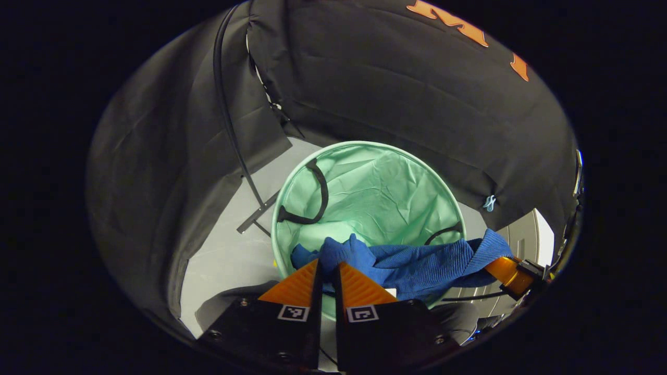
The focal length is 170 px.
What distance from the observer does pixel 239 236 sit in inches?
27.35

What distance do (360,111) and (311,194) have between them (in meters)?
0.574

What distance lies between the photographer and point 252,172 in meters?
0.815

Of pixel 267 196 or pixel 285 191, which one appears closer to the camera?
pixel 285 191

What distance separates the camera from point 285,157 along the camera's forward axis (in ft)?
2.786

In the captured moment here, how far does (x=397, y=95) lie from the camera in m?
0.556

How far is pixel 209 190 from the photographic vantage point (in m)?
0.690

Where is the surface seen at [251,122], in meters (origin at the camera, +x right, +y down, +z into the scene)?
(-0.395, -0.377, 0.689)

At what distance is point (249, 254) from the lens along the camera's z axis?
25.97 inches

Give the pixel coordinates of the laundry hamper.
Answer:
(385, 193)

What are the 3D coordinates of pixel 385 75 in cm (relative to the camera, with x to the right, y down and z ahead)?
(21.6, -52.4, 49.3)

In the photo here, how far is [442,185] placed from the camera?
34.2 cm

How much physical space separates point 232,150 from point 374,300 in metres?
0.882

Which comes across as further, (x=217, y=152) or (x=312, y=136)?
(x=312, y=136)

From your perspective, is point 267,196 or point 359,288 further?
point 267,196

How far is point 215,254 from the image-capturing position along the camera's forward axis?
0.647 m

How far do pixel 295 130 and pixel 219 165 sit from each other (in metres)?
0.466

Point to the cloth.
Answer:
[417,263]

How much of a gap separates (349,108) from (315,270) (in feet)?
2.494
